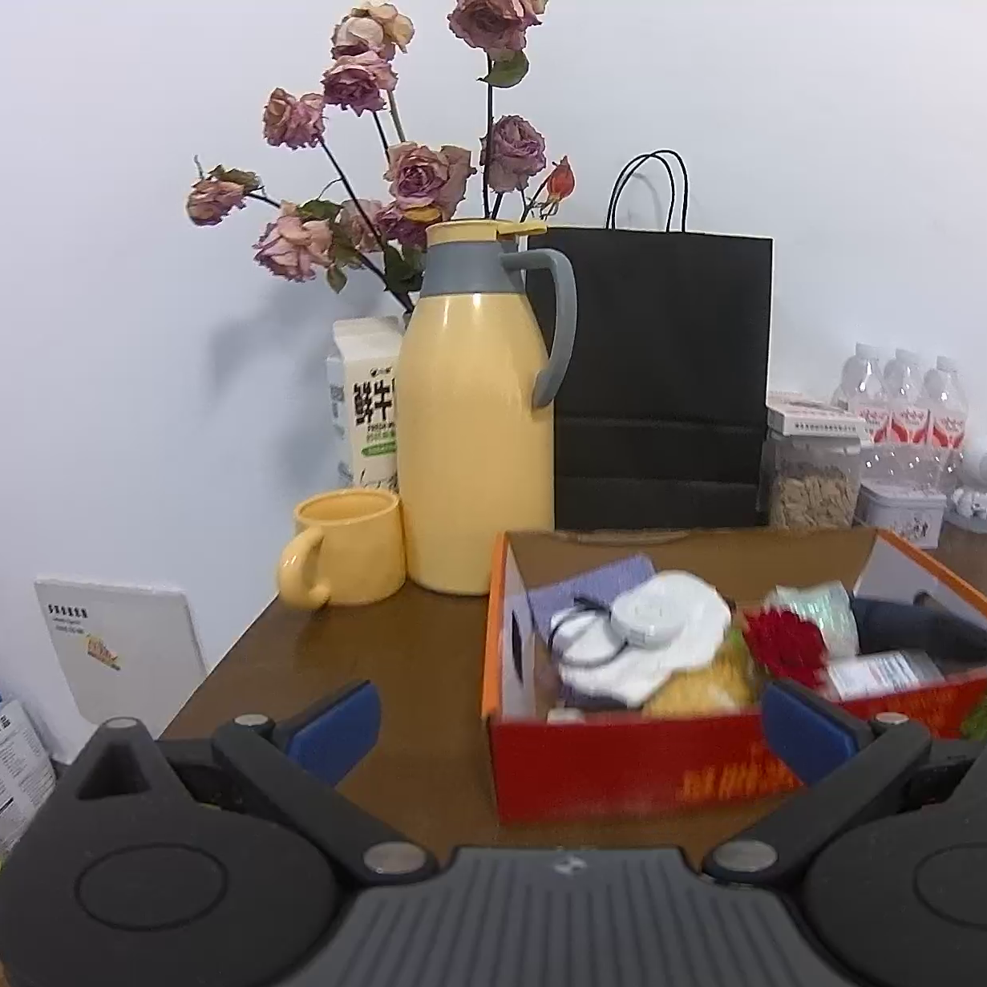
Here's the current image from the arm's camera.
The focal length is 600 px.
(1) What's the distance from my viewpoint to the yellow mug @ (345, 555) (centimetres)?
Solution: 46.6 cm
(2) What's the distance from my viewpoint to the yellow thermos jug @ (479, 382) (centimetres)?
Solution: 45.0 cm
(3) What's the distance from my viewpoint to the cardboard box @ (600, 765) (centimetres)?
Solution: 25.3 cm
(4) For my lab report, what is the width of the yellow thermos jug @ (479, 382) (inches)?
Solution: 5.1 in
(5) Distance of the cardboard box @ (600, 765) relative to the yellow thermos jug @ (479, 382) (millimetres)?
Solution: 308 mm
